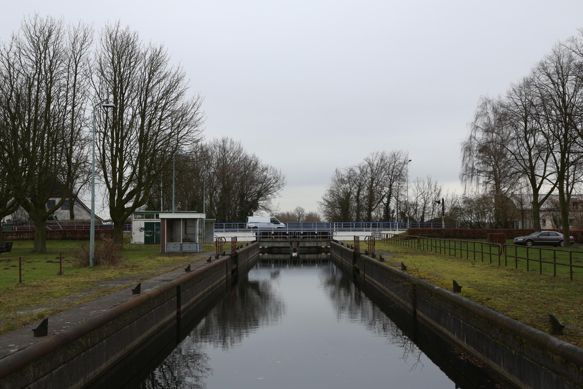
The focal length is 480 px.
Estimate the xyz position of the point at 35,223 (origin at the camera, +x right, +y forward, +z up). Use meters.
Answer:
(-15.80, 29.75, -1.78)

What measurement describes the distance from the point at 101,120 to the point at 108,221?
35450 mm

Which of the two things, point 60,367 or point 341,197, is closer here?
point 60,367

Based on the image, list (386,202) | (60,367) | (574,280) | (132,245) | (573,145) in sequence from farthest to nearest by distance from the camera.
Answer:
(386,202)
(132,245)
(573,145)
(574,280)
(60,367)

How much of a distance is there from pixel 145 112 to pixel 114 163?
4072 millimetres

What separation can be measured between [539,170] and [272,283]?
2529 centimetres

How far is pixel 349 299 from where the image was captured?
20281 mm

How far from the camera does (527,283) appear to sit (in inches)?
561

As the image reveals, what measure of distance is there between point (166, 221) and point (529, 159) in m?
28.6

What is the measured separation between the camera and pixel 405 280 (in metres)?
16.1

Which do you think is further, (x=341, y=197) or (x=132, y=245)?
(x=341, y=197)

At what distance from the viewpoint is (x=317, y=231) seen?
175 ft

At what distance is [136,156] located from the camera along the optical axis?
3139cm

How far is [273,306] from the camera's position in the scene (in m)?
18.7

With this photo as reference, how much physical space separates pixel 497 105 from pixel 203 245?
2873 centimetres

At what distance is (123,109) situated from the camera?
31.0 metres

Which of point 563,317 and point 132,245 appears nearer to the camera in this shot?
point 563,317

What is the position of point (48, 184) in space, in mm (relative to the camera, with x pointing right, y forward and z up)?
(-15833, 31438, 623)

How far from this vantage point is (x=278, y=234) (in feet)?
171

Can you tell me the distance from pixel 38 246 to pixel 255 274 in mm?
13420

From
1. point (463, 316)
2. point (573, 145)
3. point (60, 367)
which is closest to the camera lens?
point (60, 367)

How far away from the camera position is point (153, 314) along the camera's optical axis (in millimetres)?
12594

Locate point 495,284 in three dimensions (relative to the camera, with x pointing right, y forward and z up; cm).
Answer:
(602, 1423, -264)
